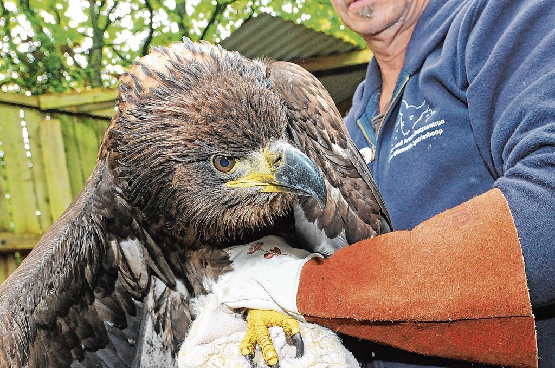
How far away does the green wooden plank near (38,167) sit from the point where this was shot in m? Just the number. 3.15
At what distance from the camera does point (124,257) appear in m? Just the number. 1.64
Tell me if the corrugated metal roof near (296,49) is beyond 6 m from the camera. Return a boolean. False
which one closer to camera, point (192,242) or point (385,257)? point (385,257)
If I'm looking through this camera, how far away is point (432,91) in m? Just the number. 1.69
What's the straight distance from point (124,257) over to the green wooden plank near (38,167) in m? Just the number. 1.72
